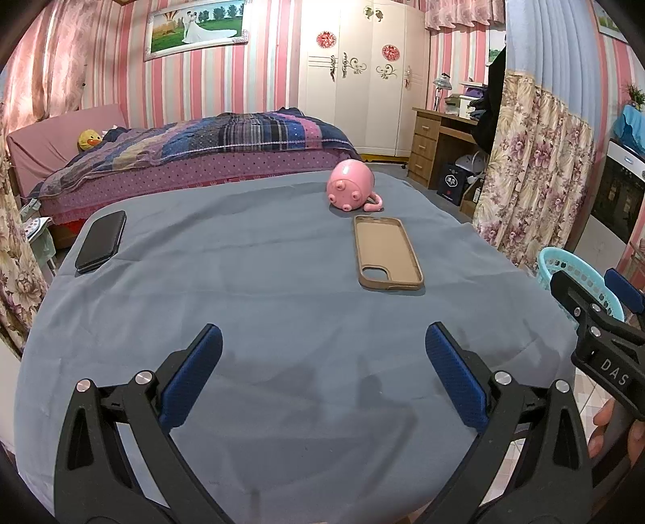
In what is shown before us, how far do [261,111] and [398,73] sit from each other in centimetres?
170.5

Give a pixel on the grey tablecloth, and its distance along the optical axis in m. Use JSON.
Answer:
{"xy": [262, 306], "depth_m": 0.230}

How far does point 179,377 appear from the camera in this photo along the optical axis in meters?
0.069

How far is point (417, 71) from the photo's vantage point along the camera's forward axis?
2.181m

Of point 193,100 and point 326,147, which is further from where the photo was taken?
point 193,100

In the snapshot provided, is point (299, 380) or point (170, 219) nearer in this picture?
point (299, 380)

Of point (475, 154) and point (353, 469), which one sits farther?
point (475, 154)

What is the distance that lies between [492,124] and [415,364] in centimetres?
173.1

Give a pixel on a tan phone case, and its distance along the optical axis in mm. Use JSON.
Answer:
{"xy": [387, 252], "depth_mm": 310}

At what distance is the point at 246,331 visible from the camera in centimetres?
20.5

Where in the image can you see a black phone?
[101,241]

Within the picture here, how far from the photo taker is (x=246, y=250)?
0.302 meters

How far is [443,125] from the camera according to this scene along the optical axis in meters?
1.752

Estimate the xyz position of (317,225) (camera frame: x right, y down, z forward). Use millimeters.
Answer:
(-7, -45, 361)

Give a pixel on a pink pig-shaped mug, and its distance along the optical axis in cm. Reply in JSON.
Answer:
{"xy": [350, 190], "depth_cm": 38.3}

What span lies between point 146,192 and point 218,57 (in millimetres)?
2286

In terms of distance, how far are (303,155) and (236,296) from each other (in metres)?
1.099

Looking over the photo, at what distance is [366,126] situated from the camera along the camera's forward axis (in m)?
2.495

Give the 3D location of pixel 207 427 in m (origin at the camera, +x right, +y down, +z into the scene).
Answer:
(-0.080, 0.120, 0.130)

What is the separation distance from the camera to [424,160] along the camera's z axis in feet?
6.844

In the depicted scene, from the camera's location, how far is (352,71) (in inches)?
82.12
